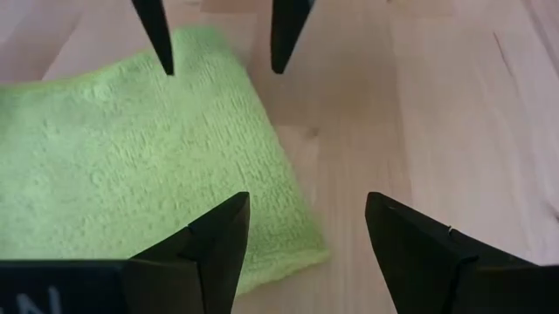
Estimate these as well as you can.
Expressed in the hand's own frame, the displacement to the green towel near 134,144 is 9.3 cm left, 1.0 cm up and 5.5 cm forward.
